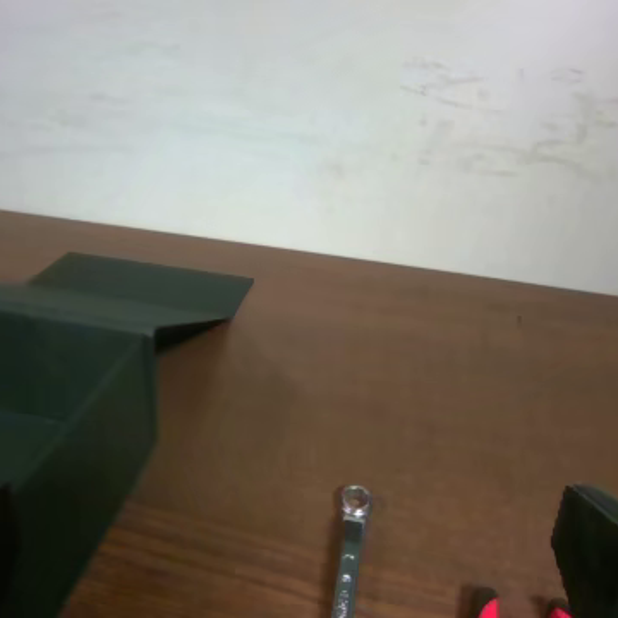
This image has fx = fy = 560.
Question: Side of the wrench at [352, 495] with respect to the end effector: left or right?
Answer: right

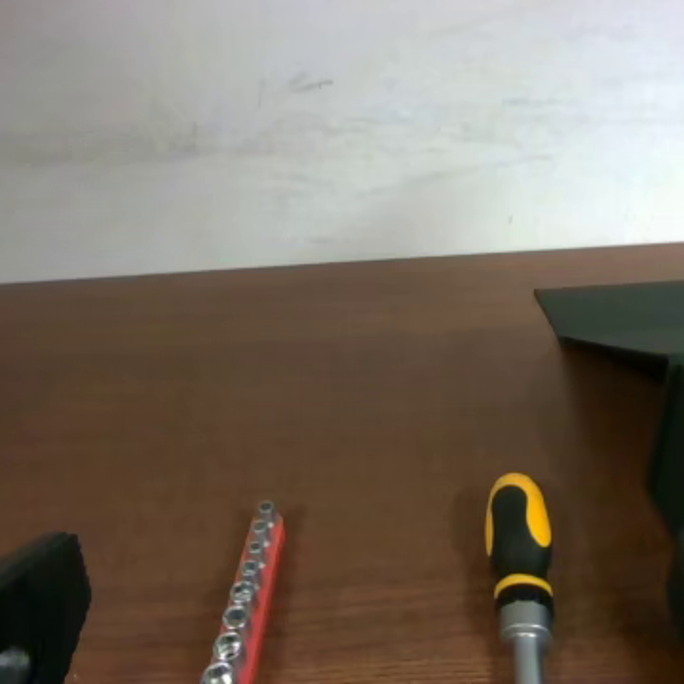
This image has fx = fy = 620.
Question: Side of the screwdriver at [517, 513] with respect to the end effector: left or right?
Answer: right

